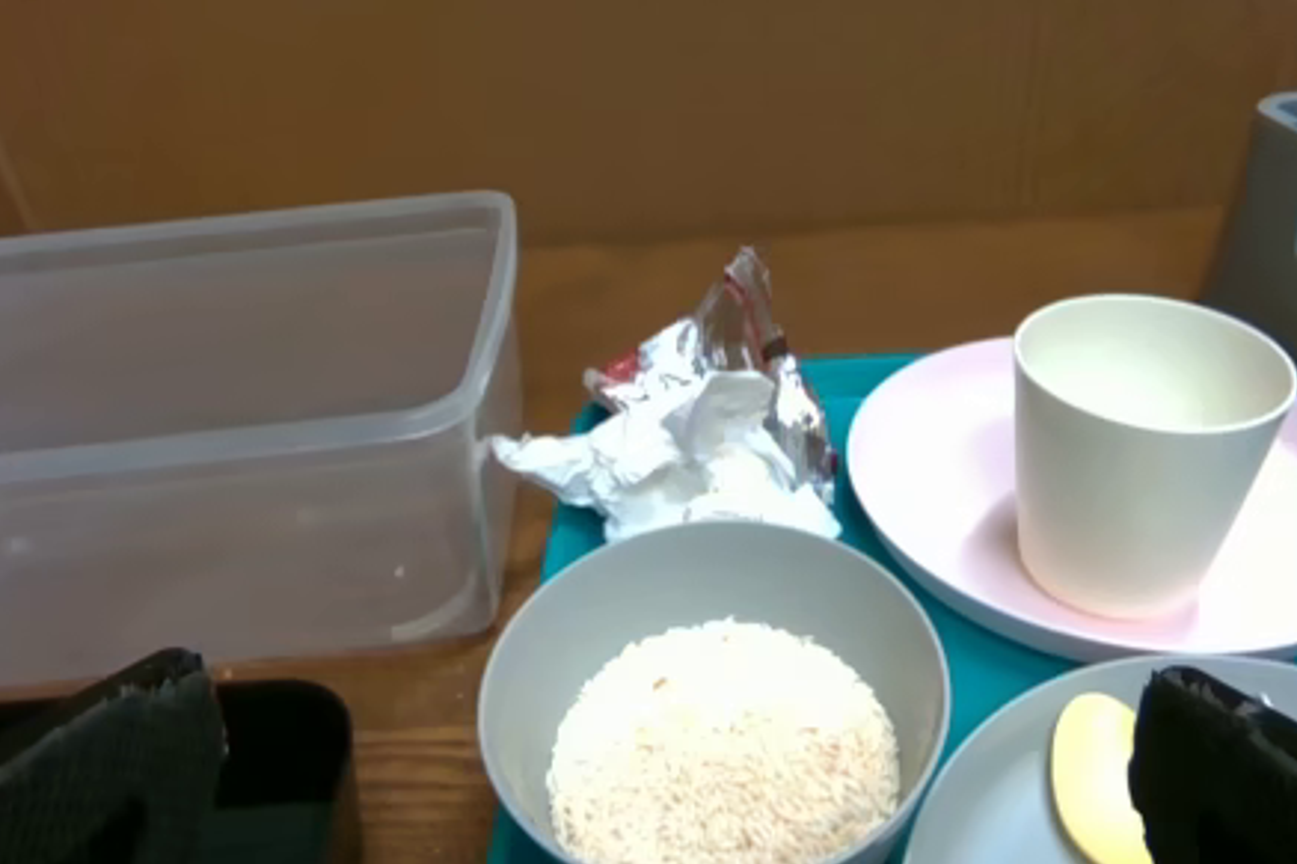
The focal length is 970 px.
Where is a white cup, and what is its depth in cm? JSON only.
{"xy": [1156, 393], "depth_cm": 31.7}
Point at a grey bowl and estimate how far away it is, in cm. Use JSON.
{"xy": [698, 571], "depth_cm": 30.2}
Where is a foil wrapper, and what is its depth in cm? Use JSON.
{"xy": [725, 339], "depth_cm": 41.7}
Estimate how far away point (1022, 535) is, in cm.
32.1
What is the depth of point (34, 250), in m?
0.421
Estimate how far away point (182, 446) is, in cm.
27.0
